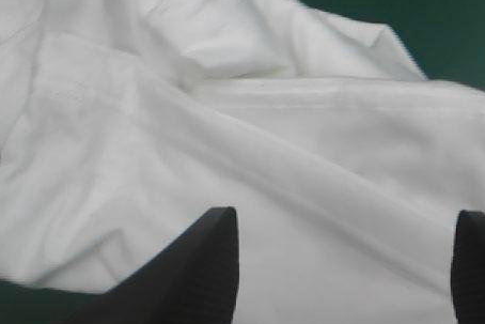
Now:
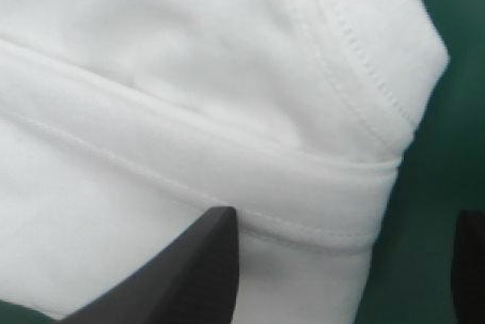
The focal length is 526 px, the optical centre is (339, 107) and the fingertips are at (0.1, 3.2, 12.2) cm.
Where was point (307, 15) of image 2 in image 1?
out of view
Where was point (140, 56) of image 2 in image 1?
[379, 159]
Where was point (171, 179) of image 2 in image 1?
[388, 245]
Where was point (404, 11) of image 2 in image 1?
out of view
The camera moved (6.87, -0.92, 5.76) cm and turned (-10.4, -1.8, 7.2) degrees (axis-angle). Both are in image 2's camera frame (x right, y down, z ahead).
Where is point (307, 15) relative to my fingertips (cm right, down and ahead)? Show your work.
Same point in image 1: out of view, so can't triangulate
Estimated depth: about 11.5 cm
Right of the camera = (x - centre x) * depth / focal length = (307 - 339) * 11.5 / 526 = -0.7 cm
Down from the camera = (y - centre y) * depth / focal length = (15 - 107) * 11.5 / 526 = -2.0 cm
Offset = (right, down, depth) - fingertips = (-0.7, -2.0, 11.5) - (0.1, 3.2, 12.2) = (-0.8, -5.2, -0.7) cm
Between the fingers? no
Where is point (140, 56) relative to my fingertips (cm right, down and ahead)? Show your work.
Same point in image 1: (379, 159)
Lens distortion: small
Without the rotation = (379, 159) rotated by (10.4, 1.8, -7.2) degrees = (396, 57)
Parallax in x = 396 - 140 = 256 px
Pixels from centre = 396 - 339 = 57 px
Depth = (focal length * move right - pixels from centre * move ahead) / parallax = (526 * 6.87 - 57 * 5.76) / 256 = (3613.62 - 328.32) / 256 = 3285.3 / 256 = 12.8 cm
Right of the camera = (x - centre x) * depth / focal length = (140 - 339) * 12.8 / 526 = -4.8 cm
Down from the camera = (y - centre y) * depth / focal length = (56 - 107) * 12.8 / 526 = -1.2 cm
Offset = (right, down, depth) - fingertips = (-4.8, -1.2, 12.8) - (0.1, 3.2, 12.2) = (-4.9, -4.4, 0.6) cm
Between the fingers? no
